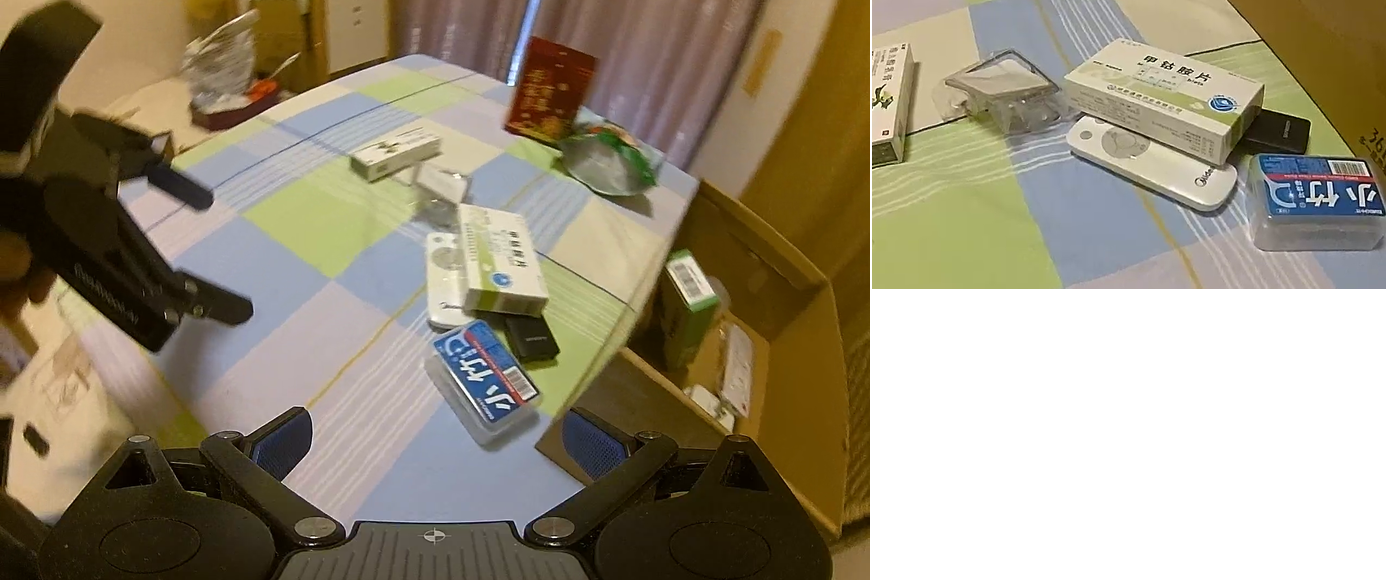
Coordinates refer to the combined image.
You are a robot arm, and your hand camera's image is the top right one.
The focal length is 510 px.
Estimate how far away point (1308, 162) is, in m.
0.286
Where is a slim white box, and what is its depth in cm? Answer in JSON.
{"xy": [882, 105], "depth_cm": 33.1}
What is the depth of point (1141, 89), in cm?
31.2
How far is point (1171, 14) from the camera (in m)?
0.443
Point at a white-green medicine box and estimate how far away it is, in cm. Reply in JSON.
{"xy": [1164, 98], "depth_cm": 30.5}
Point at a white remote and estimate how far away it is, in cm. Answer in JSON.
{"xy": [1151, 165], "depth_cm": 30.7}
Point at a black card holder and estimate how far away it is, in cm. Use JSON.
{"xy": [1279, 130], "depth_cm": 32.3}
